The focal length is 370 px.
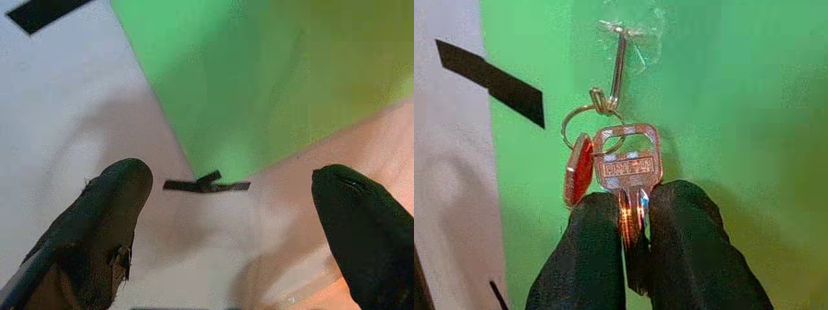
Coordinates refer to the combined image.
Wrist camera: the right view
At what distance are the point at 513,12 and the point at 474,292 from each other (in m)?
0.308

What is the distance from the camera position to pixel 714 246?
7.1 centimetres

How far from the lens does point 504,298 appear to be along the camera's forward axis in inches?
11.87

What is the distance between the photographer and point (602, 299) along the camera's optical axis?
0.202ft

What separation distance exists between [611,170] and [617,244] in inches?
1.38

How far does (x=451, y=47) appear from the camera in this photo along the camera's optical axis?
0.695 ft

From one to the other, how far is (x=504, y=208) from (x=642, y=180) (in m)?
0.151

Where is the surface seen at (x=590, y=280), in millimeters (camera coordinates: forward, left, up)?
(64, 5, -22)

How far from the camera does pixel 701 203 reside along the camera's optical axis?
3.55 inches

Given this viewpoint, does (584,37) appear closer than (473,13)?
Yes

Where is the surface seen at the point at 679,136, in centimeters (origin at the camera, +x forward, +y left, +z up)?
(10.9, -1.7, 0.5)

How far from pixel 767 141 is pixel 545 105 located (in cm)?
9.6

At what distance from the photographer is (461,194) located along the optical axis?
0.290 m

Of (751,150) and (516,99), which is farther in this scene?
(516,99)

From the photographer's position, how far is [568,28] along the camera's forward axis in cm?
13.0

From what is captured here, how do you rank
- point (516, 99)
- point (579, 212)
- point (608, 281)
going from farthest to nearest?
1. point (516, 99)
2. point (579, 212)
3. point (608, 281)

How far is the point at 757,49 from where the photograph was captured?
0.280 feet
